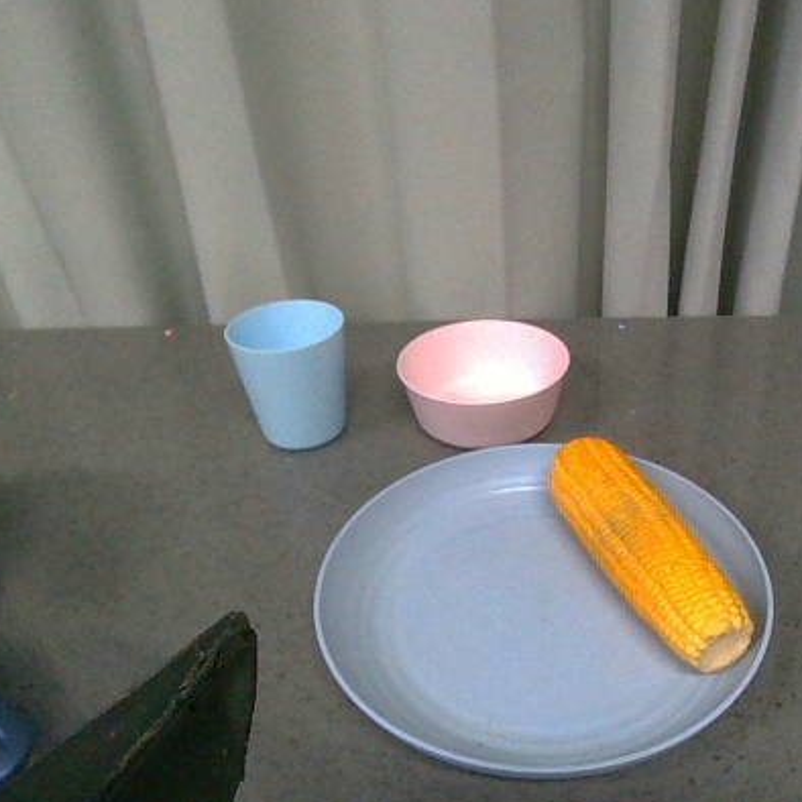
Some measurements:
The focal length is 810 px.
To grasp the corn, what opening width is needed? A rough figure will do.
approx. 5 centimetres
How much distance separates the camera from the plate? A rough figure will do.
approx. 41 centimetres
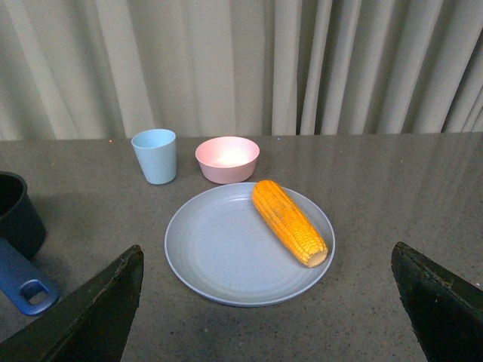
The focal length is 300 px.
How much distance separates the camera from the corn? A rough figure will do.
approx. 39 centimetres
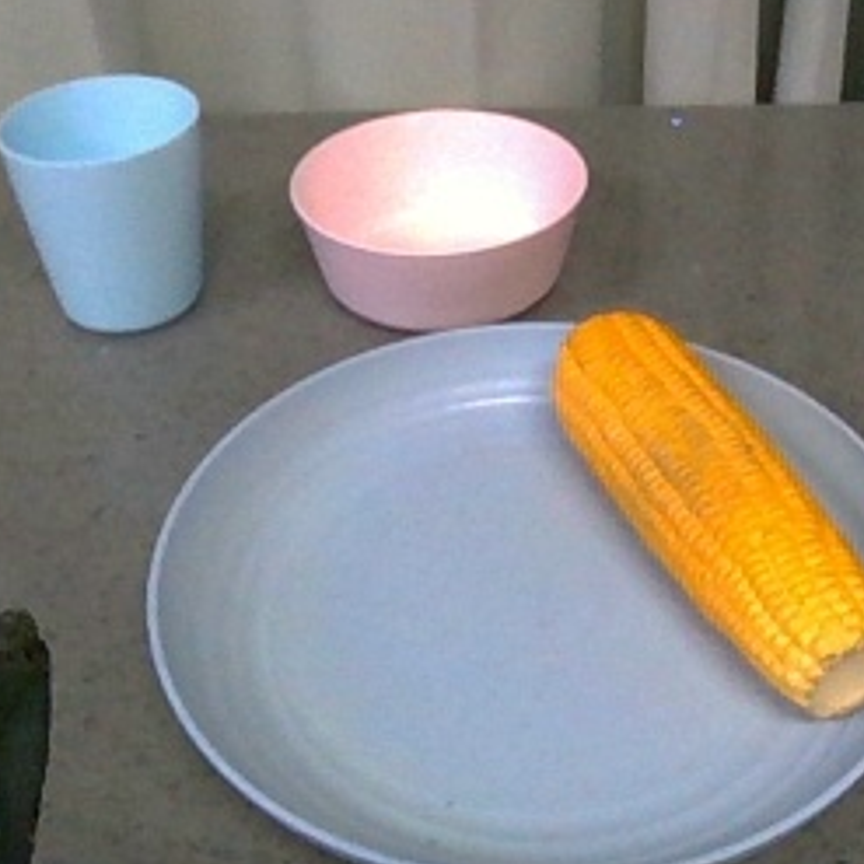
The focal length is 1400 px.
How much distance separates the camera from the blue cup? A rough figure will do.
approx. 51 centimetres
